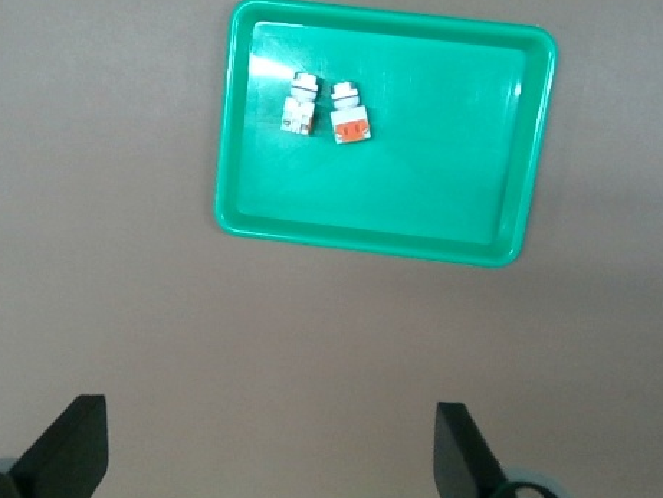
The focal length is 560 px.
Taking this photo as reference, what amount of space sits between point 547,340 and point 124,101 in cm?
55.2

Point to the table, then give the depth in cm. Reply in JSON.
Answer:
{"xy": [271, 449], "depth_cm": 69.8}

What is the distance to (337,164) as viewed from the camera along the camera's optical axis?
615 millimetres

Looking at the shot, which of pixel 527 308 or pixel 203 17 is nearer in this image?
pixel 203 17

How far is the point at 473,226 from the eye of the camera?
0.629m

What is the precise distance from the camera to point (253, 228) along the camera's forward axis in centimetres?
61.5

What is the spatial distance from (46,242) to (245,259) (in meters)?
0.235

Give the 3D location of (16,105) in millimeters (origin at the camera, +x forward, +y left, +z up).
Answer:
(600, 353, 160)

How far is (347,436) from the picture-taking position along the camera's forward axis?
69.2cm

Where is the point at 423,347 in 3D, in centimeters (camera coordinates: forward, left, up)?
(66.4, -10.7, -11.5)

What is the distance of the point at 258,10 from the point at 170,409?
0.477 meters

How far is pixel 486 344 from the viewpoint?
0.662 m

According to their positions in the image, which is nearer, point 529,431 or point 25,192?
point 25,192

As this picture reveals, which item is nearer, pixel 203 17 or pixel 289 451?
pixel 203 17

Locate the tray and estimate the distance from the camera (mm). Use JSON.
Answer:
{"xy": [446, 160], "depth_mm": 613}

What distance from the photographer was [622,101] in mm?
596

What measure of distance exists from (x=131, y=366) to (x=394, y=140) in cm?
41.2

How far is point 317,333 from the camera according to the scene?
2.168ft

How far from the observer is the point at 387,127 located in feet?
1.983
